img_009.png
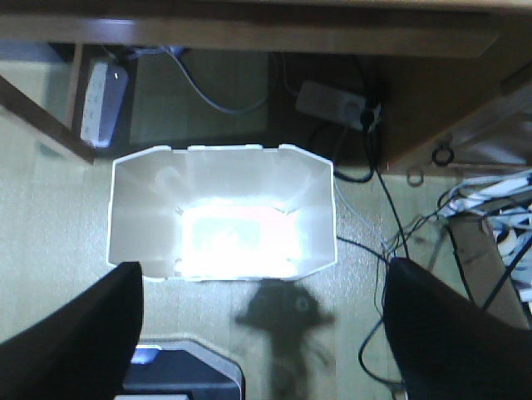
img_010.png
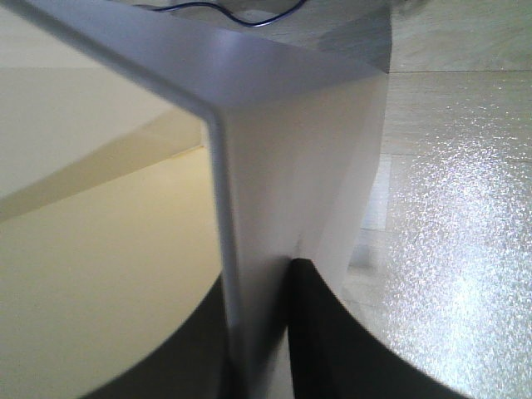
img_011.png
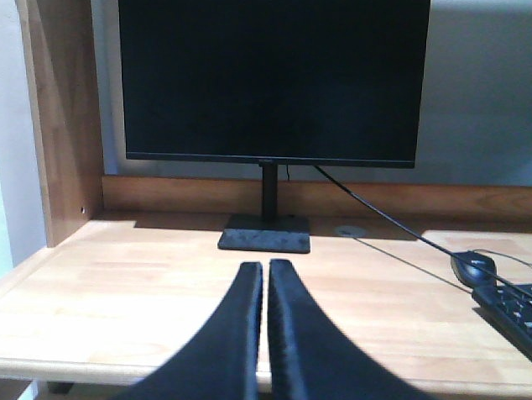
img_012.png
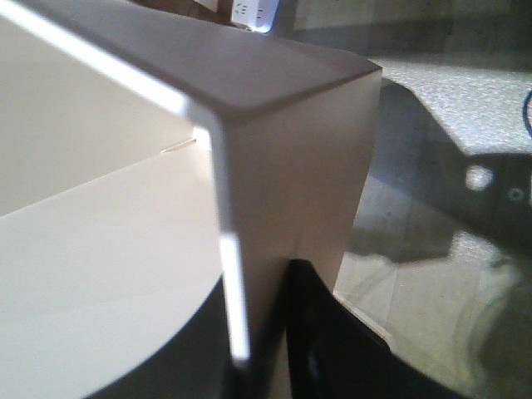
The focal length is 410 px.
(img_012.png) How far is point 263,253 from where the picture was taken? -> 9.8 centimetres
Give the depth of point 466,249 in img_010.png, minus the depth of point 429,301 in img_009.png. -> 53.7 centimetres
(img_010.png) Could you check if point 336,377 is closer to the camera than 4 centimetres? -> No
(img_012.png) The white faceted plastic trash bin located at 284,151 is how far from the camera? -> 10.5 centimetres
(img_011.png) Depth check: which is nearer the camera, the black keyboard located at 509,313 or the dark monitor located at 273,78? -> The black keyboard
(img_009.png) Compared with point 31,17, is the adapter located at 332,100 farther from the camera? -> Yes
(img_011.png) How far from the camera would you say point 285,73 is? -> 72.5 centimetres
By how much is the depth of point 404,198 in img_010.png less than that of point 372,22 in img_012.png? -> 10.6 centimetres
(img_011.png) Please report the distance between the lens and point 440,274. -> 69.6 centimetres
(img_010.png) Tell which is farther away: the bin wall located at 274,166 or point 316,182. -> Point 316,182
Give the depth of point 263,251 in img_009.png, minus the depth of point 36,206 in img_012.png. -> 68.6 centimetres
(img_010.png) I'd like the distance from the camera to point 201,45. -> 12.9 centimetres
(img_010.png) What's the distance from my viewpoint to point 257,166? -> 8.7 centimetres
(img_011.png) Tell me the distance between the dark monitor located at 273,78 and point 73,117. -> 39.0 centimetres
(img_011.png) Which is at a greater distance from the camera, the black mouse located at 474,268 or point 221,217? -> Point 221,217
